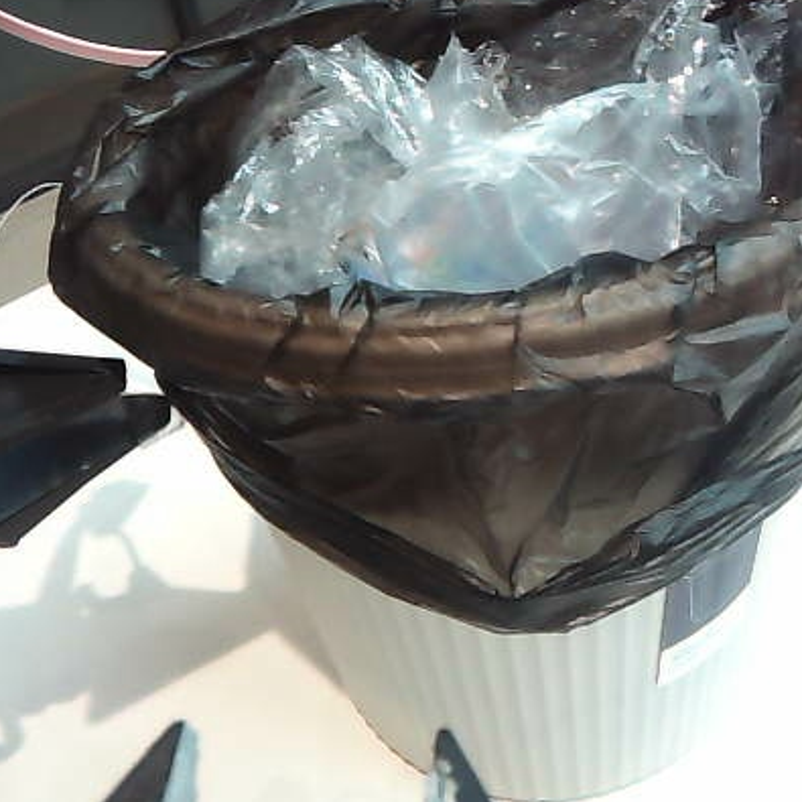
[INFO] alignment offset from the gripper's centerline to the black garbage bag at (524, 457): 4 centimetres to the right and 4 centimetres down.
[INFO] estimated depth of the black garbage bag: 21 centimetres.
